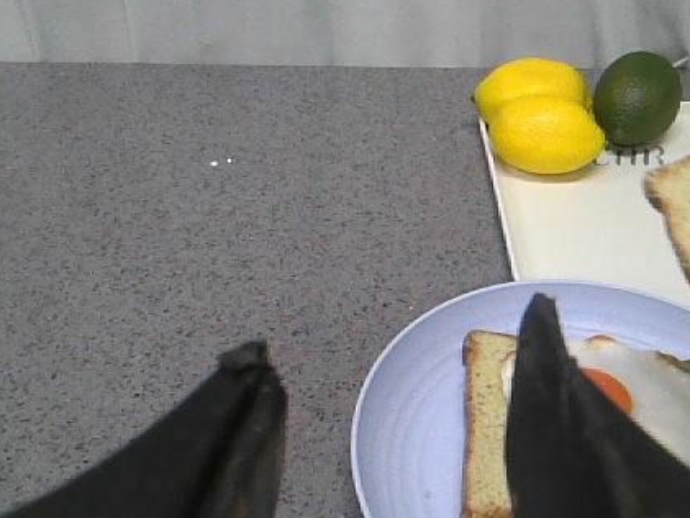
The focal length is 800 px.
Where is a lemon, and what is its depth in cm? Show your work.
Pixel: (543, 133)
Edges: (490, 134), (602, 134)
Apparent size = 602 - 490 = 112 px
Actual size: about 8.0 cm
Depth = focal length * actual size / apparent size = 800 * 8.0 / 112 = 57.1 cm
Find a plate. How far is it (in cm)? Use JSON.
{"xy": [407, 427], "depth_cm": 39.1}
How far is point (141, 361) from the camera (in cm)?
43.7
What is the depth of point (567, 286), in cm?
45.0
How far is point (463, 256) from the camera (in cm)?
52.0
